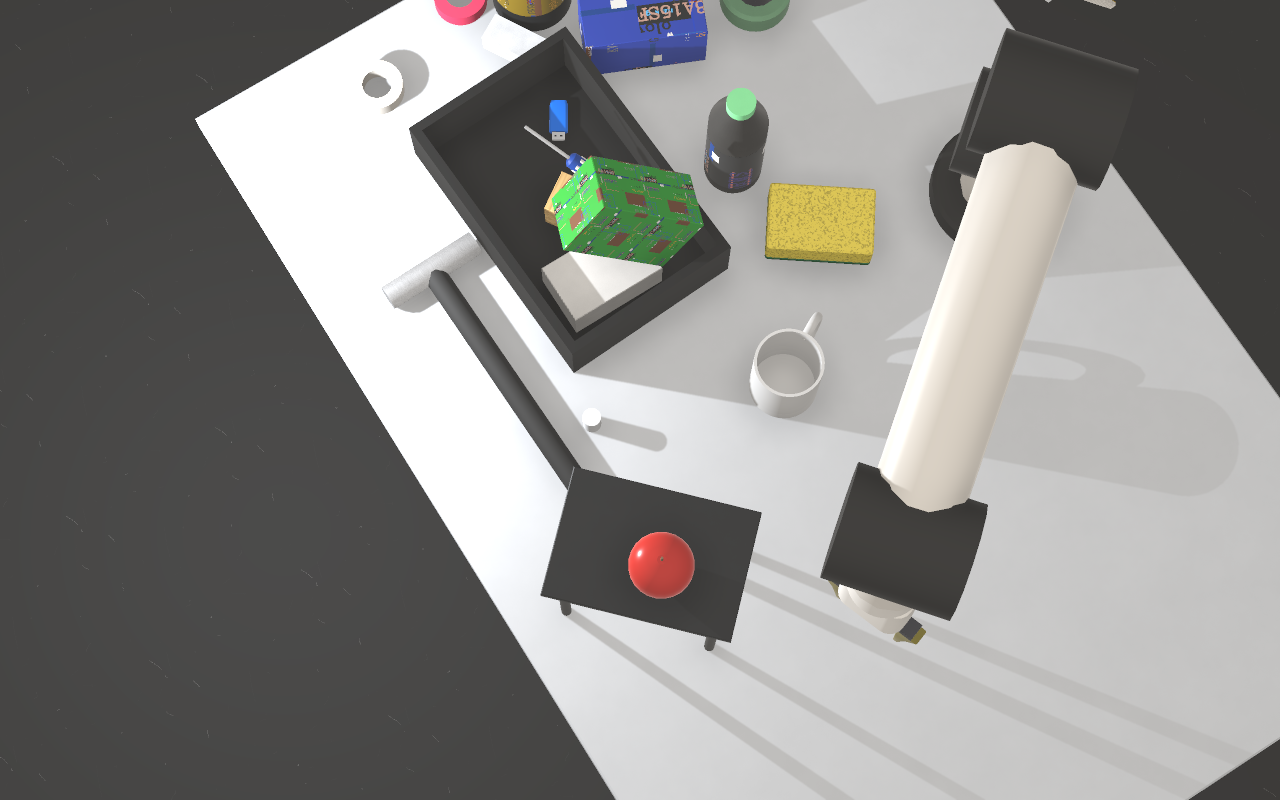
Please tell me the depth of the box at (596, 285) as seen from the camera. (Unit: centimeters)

234 centimeters

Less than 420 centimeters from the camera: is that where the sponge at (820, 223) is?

Yes

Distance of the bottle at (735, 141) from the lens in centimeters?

229 centimeters

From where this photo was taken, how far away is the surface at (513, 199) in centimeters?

241 centimeters

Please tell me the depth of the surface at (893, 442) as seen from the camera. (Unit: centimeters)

193 centimeters

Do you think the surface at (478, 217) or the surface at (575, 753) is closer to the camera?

The surface at (478, 217)

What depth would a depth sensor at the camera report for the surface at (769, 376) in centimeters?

237 centimeters

